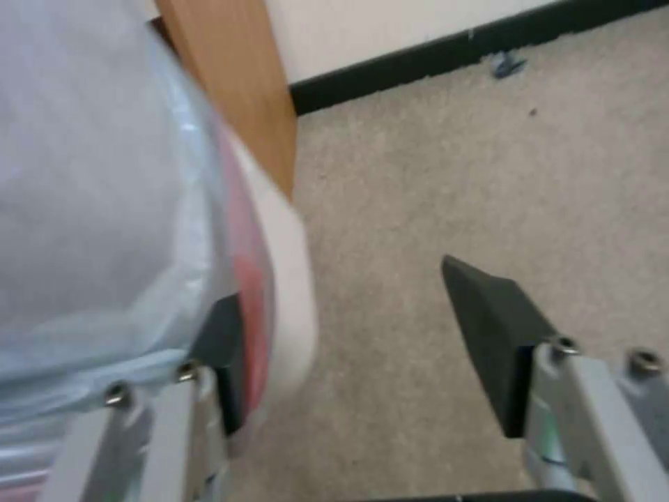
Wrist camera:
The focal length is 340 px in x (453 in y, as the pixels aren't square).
Find out if the spot at pixel (x=296, y=426) is farther than 0.2 m from the camera
Write 1 for yes and 0 for no.
1
In three-dimensional space, how far apart are the spot at pixel (x=321, y=21) and the spot at pixel (x=310, y=217)? Report lengths in metres. Leave out the unit.
0.289
Which is more close to camera, the spot at pixel (x=394, y=367) or the spot at pixel (x=370, y=229)?
spot at pixel (x=394, y=367)
How far back from the lens is the spot at pixel (x=310, y=217)? Report lengths in metres. Leave out the unit.
0.538
checking depth order, the spot at pixel (x=363, y=414) or the spot at pixel (x=321, y=21) nearer the camera?
spot at pixel (x=363, y=414)
distance camera the spot at pixel (x=298, y=148)
Report lengths in metres. Leave out the unit.
0.642
